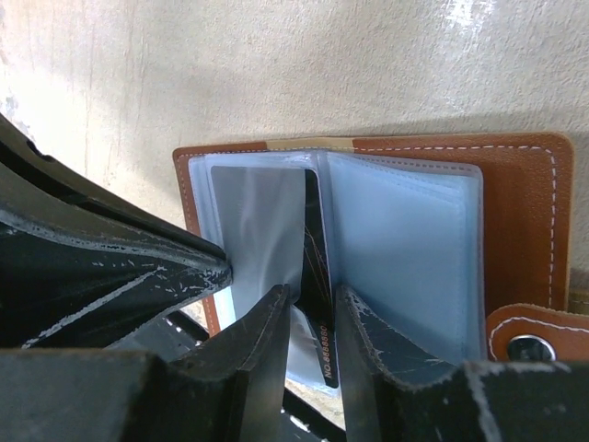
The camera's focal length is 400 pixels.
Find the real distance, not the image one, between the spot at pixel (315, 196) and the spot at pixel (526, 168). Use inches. Around 2.5 inches.
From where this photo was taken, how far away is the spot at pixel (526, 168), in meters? Maybe 0.094 meters.
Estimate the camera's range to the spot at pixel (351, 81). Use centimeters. The camera is 12.4 centimeters from the spot at pixel (351, 81).
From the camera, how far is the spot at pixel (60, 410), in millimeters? 31 millimeters from the camera.
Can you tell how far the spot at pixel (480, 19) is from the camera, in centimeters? Somewhere near 9.7 centimeters.
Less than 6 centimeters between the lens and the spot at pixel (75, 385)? yes
